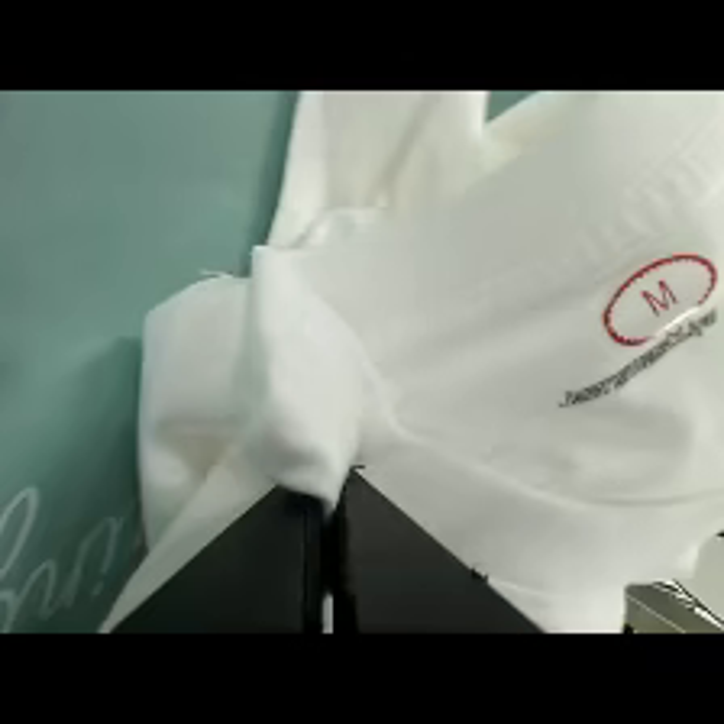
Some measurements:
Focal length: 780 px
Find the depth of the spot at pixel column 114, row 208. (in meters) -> 0.166 meters.
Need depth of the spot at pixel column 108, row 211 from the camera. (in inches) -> 6.5 inches.
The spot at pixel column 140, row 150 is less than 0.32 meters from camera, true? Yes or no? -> Yes.
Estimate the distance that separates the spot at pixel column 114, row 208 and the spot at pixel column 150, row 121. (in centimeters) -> 2.1 centimeters.
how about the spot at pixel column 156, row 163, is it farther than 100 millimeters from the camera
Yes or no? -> Yes.
